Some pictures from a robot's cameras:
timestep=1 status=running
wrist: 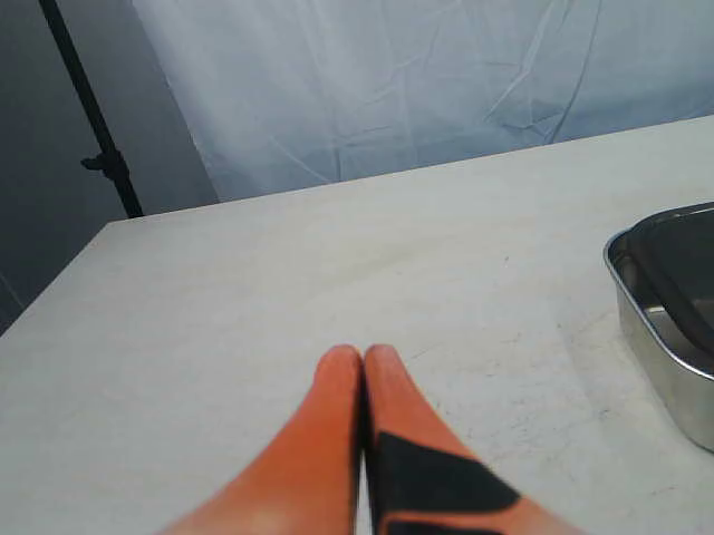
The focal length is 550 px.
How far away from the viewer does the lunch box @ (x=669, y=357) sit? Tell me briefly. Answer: Around 28.0 cm.
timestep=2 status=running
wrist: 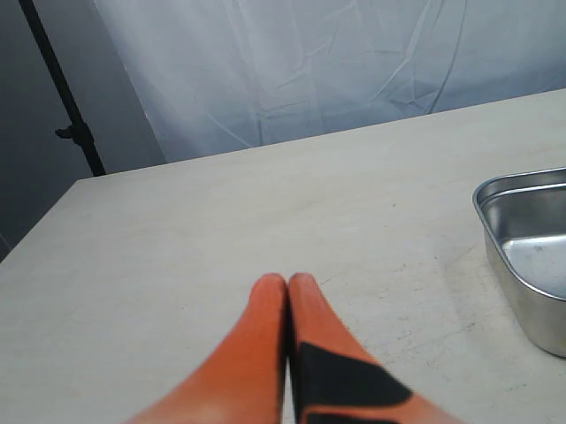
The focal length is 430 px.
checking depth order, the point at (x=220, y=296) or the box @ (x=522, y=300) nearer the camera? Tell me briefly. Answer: The box @ (x=522, y=300) is in front.
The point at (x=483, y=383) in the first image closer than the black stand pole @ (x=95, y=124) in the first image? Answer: Yep
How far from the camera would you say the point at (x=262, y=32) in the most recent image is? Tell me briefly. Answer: Its depth is about 69.1 cm.
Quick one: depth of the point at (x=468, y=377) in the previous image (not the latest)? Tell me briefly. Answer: About 38.0 cm from the camera.
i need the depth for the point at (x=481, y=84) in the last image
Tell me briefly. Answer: Roughly 71.8 cm from the viewpoint.
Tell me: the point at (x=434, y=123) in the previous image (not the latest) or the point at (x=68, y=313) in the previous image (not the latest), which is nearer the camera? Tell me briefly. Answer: That's the point at (x=68, y=313) in the previous image (not the latest).
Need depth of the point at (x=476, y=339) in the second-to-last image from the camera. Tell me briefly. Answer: About 41.1 cm from the camera.
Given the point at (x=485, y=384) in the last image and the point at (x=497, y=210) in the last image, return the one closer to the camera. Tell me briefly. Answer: The point at (x=485, y=384) in the last image is closer.
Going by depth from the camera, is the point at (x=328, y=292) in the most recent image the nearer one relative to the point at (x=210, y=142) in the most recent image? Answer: Yep
